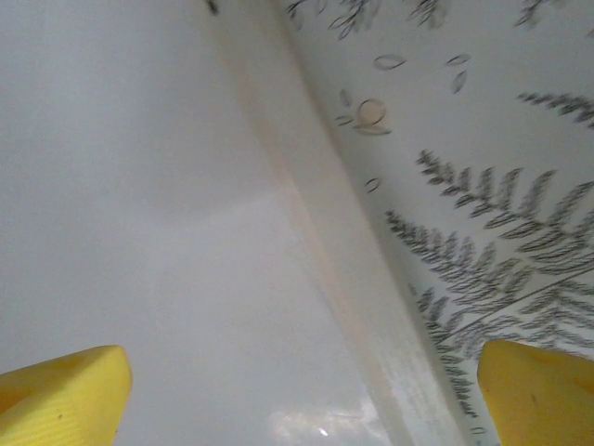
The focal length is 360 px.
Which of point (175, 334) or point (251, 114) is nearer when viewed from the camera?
point (251, 114)

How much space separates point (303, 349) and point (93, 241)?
0.099 metres

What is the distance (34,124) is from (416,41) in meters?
0.151

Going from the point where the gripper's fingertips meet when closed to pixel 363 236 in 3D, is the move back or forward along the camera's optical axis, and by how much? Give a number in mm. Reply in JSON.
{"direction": "forward", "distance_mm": 22}

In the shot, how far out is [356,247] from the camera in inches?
4.61

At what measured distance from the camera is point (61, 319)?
0.171 meters

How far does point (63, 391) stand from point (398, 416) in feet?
0.345

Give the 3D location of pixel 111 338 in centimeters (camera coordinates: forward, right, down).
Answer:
(16.3, -8.5, 5.3)

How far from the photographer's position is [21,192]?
0.160 m

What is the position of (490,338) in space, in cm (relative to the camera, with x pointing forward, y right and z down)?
(11.0, 5.8, 3.6)

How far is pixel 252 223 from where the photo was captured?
126 millimetres

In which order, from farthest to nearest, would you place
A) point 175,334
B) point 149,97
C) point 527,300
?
1. point 175,334
2. point 149,97
3. point 527,300

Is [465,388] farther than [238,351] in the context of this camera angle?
No

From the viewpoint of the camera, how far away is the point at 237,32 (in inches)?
4.47

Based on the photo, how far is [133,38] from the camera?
4.96 inches

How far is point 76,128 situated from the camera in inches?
5.61

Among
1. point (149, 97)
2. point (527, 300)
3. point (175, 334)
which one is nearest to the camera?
point (527, 300)

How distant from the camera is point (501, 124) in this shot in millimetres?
96

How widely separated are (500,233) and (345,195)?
0.151 ft

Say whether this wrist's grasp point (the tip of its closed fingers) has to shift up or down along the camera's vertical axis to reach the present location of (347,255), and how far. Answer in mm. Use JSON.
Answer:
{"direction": "up", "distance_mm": 25}

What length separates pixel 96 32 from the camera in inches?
5.12

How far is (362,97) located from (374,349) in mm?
82

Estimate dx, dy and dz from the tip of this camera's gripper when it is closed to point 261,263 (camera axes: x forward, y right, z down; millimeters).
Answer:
(36, -15, -21)

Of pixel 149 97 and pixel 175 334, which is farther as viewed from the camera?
pixel 175 334

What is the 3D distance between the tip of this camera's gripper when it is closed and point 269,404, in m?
0.063

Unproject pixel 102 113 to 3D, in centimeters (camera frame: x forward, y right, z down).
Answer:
(13.7, -7.5, -4.1)

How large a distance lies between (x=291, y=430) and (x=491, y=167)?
121mm
